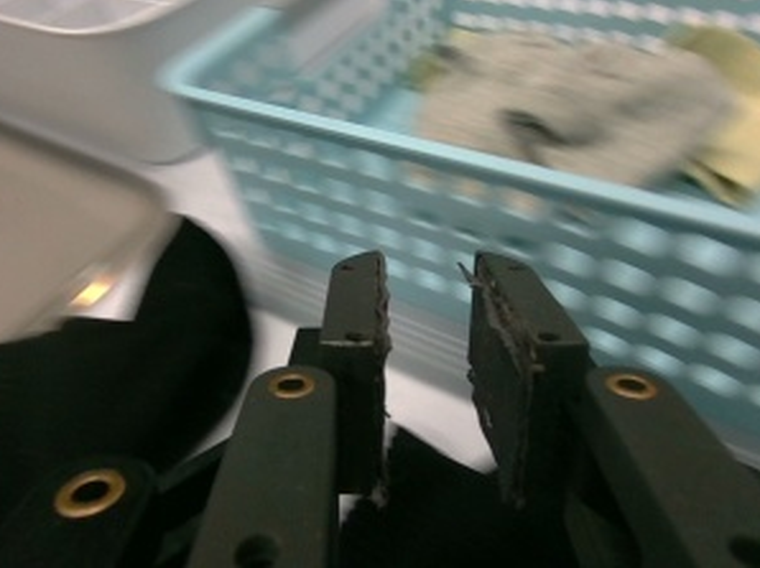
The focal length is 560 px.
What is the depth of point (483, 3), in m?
0.32
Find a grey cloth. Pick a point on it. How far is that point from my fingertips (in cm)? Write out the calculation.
Where the fingertips would meet: pixel (422, 294), depth ≈ 11.2 cm
Grey cloth: pixel (600, 110), depth ≈ 22.7 cm
Ahead = object depth - fingertip depth = 22.7 - 11.2 = 11.5 cm
Right of the fingertips ≈ 8.2 cm
Down from the fingertips ≈ -6.9 cm
Straight-line distance = √(ahead² + right² + down²) = √(11.5² + 8.2² + (-6.9)²) = 15.7 cm
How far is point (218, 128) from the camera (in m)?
0.19
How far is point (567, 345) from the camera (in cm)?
7.4
